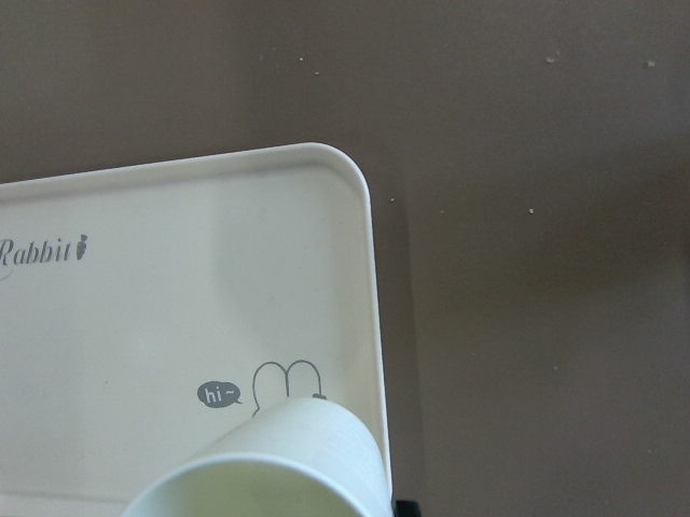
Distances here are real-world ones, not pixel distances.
Question: Based on this photo, what's the distance between pixel (362, 105) and pixel (114, 260)?
Answer: Roughly 18.4cm.

Question: Based on this photo, what's the distance between pixel (474, 415) and pixel (493, 46)?
Answer: Roughly 19.4cm.

Question: Based on this photo, what's the distance between pixel (442, 327) and pixel (438, 349)?
Answer: Roughly 1.2cm.

Question: What distance is pixel (452, 261) from the camera at?
Answer: Roughly 26.7cm.

Question: how far away is pixel (493, 46) from the camera in this shot
Answer: Roughly 26.0cm.

Question: Along the viewing direction, how far away is pixel (438, 349)?
Answer: Roughly 26.9cm.

Question: What depth would a depth sensor at the camera report for pixel (362, 105)?
Answer: Roughly 27.9cm.

Question: Figure out whether pixel (114, 260) or pixel (442, 327) is nearer the camera.
Answer: Pixel (442, 327).

